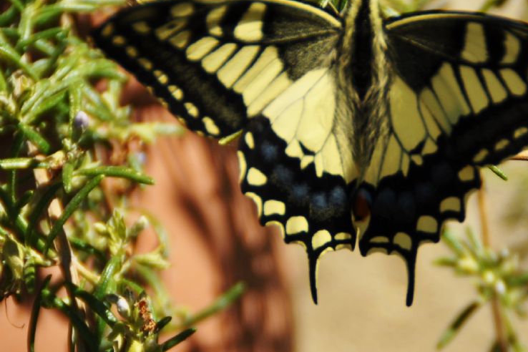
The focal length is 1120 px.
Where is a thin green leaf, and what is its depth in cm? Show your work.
Position in the image: (116, 173)
Edge pixels: (76, 170), (154, 180)
Size in pixels = sqrt((154 - 76)^2 + (180 - 170)^2) = 79 px
Actual size: about 1.0 cm
Distance from the camera = focal length * actual size / size in pixels = 1120 * 1.0 / 79 = 14.2 cm
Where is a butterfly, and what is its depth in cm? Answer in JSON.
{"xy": [357, 104], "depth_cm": 16.7}
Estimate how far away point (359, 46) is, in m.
0.164
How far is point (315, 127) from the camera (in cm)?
16.8
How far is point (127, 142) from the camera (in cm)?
16.9
